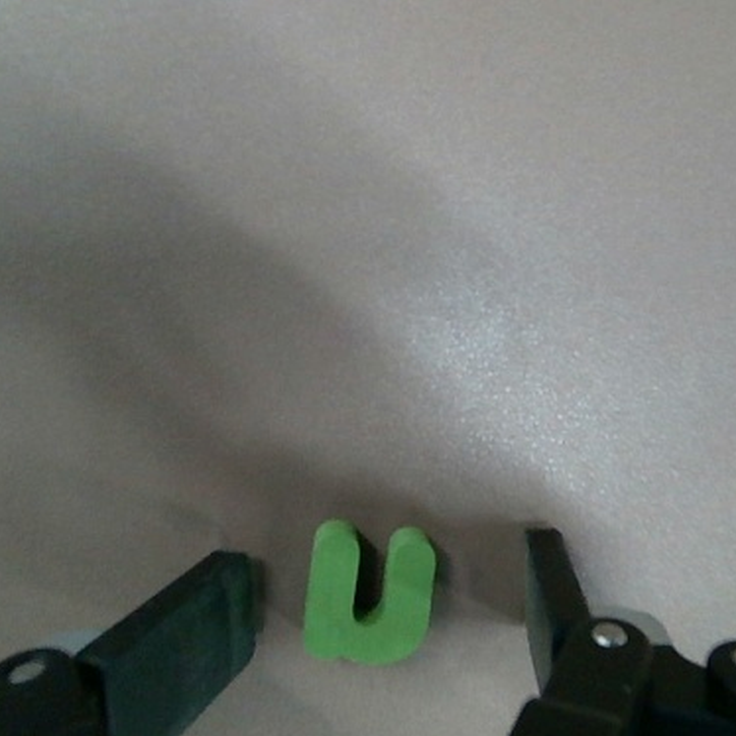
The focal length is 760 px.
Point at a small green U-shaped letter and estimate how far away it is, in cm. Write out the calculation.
Pixel: (384, 636)
Edge pixels: (307, 587), (431, 600)
Span in the image = sqrt((431 - 307)**2 + (600 - 587)**2) = 125 px
Real span ~ 2.3 cm
Depth = focal length * real span / span in the image = 760 * 2.3 / 125 = 14.0 cm
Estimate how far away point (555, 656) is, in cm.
11.9
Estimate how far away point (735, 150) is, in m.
0.157
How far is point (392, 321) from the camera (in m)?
0.148
